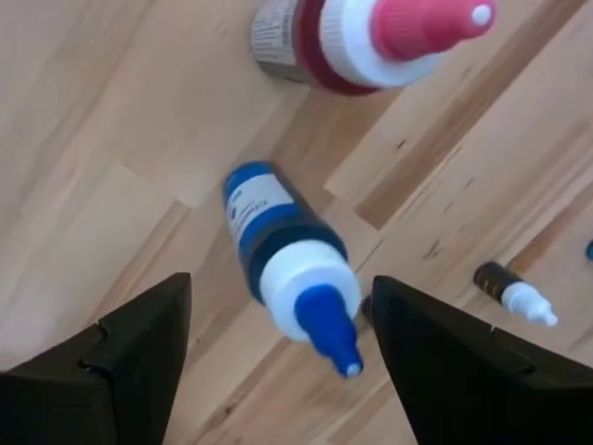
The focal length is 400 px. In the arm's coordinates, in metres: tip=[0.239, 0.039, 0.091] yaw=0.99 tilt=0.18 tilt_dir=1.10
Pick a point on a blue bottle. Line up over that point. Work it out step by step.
Blue bottle: pixel (268, 223)
Going straight down, the gripper lands at: (289, 295)
Gap right in the image ≈ 0.000 m
Gap up in the image ≈ 0.012 m
Image right, in the arm's axes = (cos(yaw), sin(yaw)) = (cos(0.99), sin(0.99)) = (0.549, 0.836)
Image up, in the arm's axes = (-sin(yaw), cos(yaw)) = (-0.836, 0.549)
Move = gap right × image right + gap up × image up = 0.000 × (0.549, 0.836) + 0.012 × (-0.836, 0.549) = (-0.010, 0.007) m
Goal = tip + move = (0.239, 0.039) + (-0.010, 0.007) = (0.229, 0.046) m
Length of the move = √((-0.010)² + 0.007²) = 0.012 m
Lined up before moving (within 0.02 m)? 0.012 < 0.02, so yes
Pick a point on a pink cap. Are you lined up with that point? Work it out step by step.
Pink cap: pixel (413, 25)
Going straight down, the gripper lands at: (289, 295)
Gap right in the image ≈ 0.018 m
Gap up in the image ≈ 0.064 m
Image right, in the arm's axes = (cos(yaw), sin(yaw)) = (cos(0.99), sin(0.99)) = (0.549, 0.836)
Image up, in the arm's axes = (-sin(yaw), cos(yaw)) = (-0.836, 0.549)
Move = gap right × image right + gap up × image up = 0.018 × (0.549, 0.836) + 0.064 × (-0.836, 0.549) = (-0.044, 0.050) m
Goal = tip + move = (0.239, 0.039) + (-0.044, 0.050) = (0.195, 0.089) m
Length of the move = √((-0.044)² + 0.050²) = 0.067 m
Lined up (within 0.02 m)? 0.067 ≥ 0.02, so no
